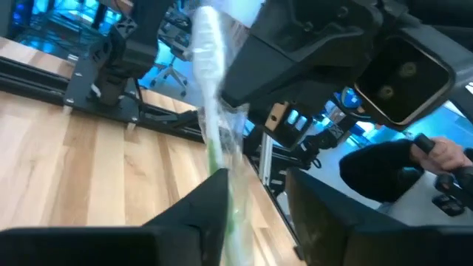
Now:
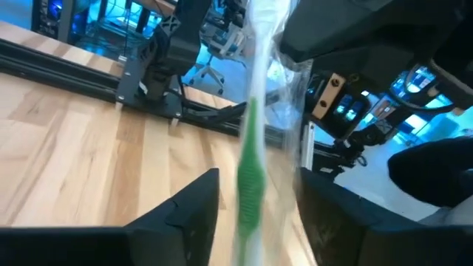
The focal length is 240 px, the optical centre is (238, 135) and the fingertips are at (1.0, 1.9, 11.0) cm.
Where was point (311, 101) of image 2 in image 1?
[264, 114]
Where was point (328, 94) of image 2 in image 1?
[277, 110]
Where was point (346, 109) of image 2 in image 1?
[294, 122]
